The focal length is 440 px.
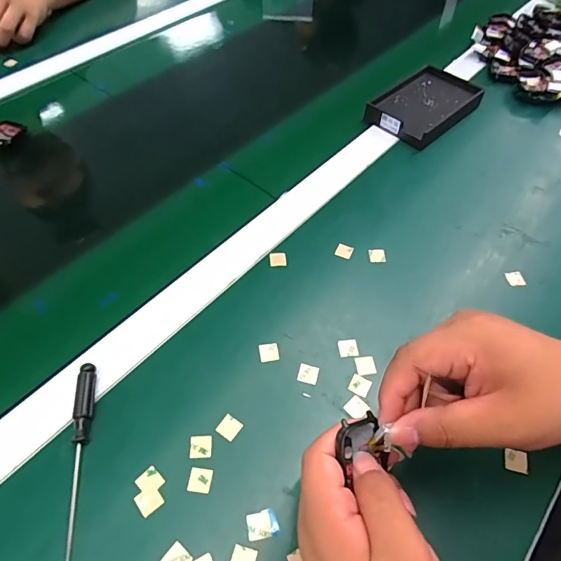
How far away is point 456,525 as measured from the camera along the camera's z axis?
30.3 centimetres

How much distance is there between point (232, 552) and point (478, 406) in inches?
7.19

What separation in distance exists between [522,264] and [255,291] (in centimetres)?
26.4

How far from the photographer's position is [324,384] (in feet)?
1.162

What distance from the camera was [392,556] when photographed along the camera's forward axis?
213 mm

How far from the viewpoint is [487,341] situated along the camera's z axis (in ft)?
0.788

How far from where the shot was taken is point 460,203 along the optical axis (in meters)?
0.476

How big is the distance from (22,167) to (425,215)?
938 mm

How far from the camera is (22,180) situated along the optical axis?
1007 mm

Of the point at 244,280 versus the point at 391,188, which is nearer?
the point at 244,280

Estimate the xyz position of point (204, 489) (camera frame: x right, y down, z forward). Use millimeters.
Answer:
(-54, 146, 306)

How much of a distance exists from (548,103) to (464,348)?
1.661ft

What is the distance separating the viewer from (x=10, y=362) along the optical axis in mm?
364

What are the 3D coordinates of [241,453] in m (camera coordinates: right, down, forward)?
(-0.029, 0.127, 0.322)

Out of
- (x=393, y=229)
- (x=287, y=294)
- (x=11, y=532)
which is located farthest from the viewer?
(x=393, y=229)

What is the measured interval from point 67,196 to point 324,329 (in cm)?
94.2

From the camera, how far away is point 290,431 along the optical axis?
33.2cm

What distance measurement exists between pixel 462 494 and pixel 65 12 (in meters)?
0.933

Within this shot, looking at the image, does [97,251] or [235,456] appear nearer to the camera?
[235,456]

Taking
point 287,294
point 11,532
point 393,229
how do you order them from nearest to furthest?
point 11,532
point 287,294
point 393,229

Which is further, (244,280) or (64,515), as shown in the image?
(244,280)

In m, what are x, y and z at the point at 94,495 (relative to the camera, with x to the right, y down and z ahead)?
(-0.129, 0.149, 0.303)

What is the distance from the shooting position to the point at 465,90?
1.892 feet
